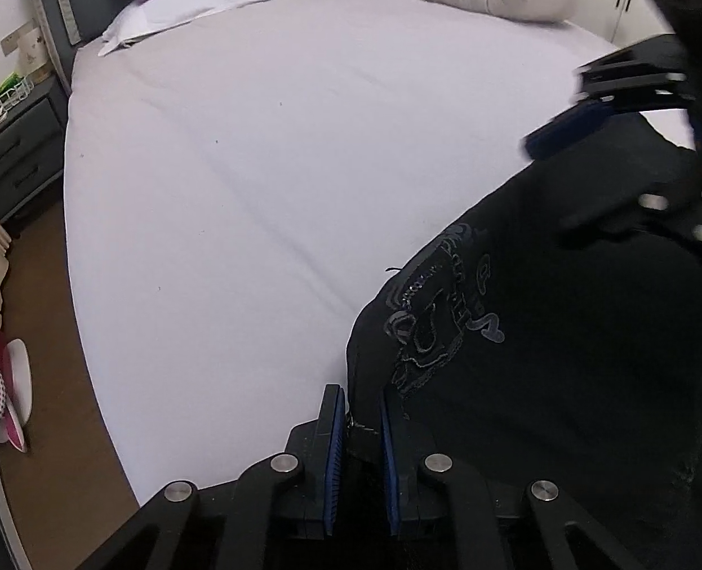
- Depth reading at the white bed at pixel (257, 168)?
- I'd estimate 261 millimeters.
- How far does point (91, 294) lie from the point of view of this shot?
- 200 millimeters.
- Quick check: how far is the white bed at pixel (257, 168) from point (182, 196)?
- About 63 millimeters.
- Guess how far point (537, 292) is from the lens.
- 167 millimeters from the camera.
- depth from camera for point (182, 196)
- Depth: 247 millimeters.
